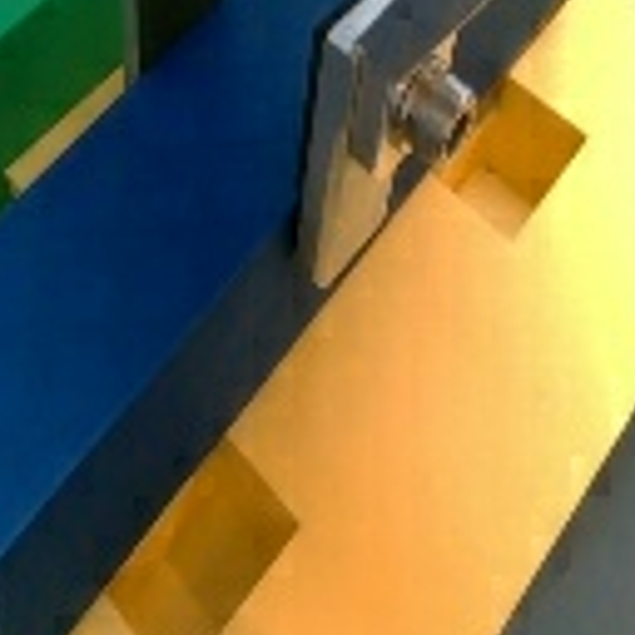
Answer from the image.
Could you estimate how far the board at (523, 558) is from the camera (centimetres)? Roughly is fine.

Approx. 15 centimetres.

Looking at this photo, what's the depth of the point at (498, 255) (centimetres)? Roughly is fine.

Approx. 18 centimetres.

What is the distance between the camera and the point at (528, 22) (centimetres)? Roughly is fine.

Approx. 19 centimetres.

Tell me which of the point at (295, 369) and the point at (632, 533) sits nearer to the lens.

The point at (295, 369).

